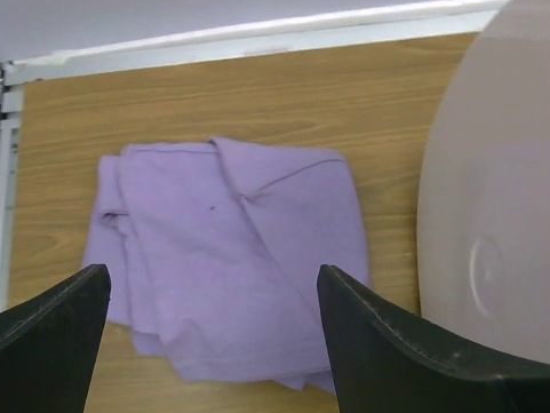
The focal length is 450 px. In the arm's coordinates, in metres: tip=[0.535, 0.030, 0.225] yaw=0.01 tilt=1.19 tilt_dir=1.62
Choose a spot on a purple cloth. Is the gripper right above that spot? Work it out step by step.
Purple cloth: pixel (214, 233)
Where the gripper would land: (247, 323)
Error right in the image ~ -0.022 m
Error up in the image ~ 0.063 m
Image right, in the arm's axes = (cos(yaw), sin(yaw)) = (cos(0.01), sin(0.01)) = (1.000, 0.010)
Image up, in the arm's axes = (-sin(yaw), cos(yaw)) = (-0.010, 1.000)
Move = error right * image right + error up * image up = -0.022 * (1.000, 0.010) + 0.063 * (-0.010, 1.000) = (-0.023, 0.063) m
Goal = tip + move = (0.535, 0.030) + (-0.023, 0.063) = (0.512, 0.093) m
Length of the move = sqrt((-0.023)**2 + 0.063**2) = 0.067 m
Lined up (within 0.02 m)? 0.067 >= 0.02, so no
